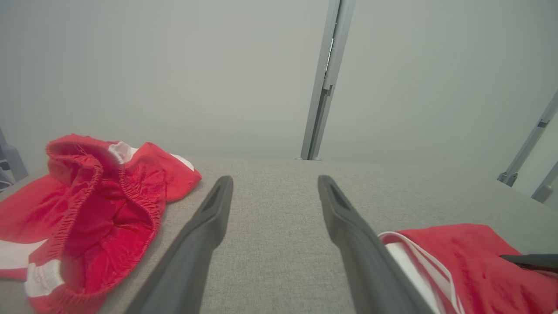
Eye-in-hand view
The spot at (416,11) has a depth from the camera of 0.630 meters.
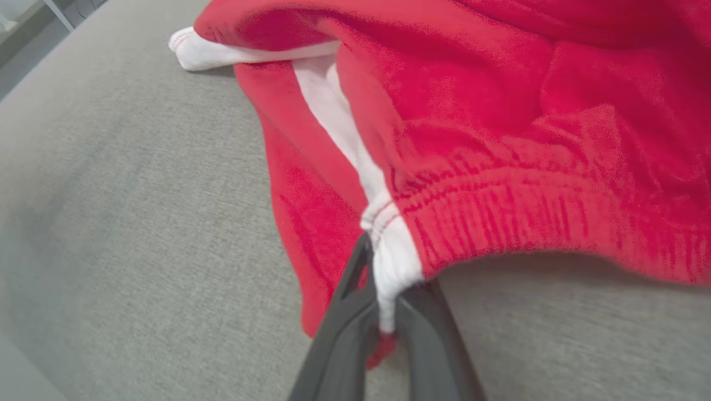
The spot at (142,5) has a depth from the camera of 0.370 meters.
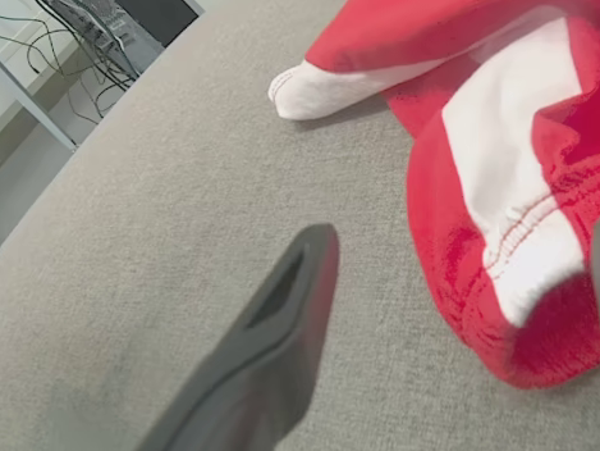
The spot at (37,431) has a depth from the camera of 0.318 meters.
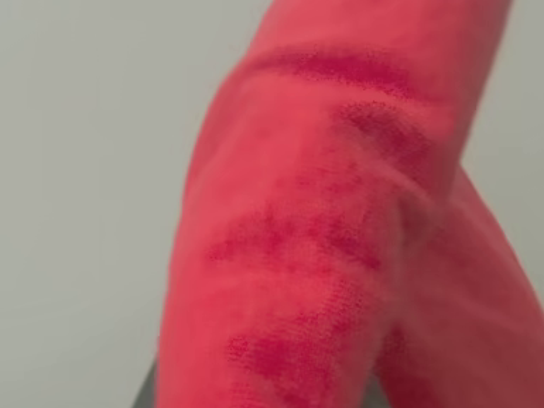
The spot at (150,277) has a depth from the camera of 0.565 meters.
